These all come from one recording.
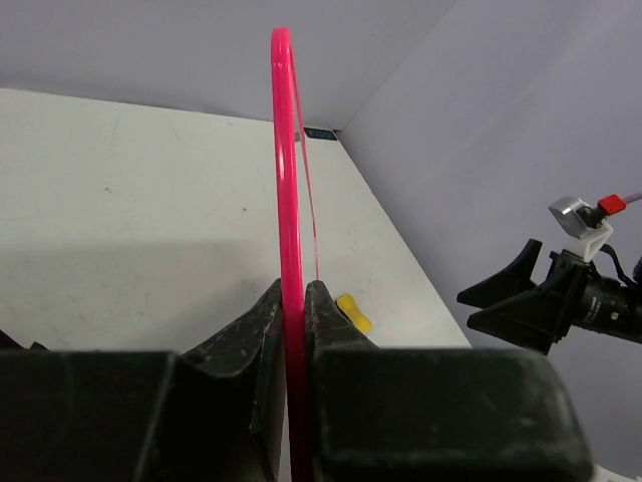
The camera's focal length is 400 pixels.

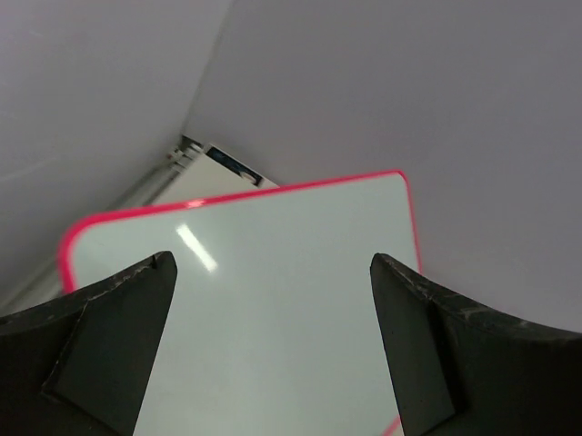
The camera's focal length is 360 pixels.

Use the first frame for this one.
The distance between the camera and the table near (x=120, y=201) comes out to 20.4 inches.
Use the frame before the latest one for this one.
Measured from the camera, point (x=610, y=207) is 15.5 inches away.
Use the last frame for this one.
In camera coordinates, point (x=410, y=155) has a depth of 22.6 inches.
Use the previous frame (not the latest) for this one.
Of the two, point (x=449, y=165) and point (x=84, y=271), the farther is point (x=449, y=165).
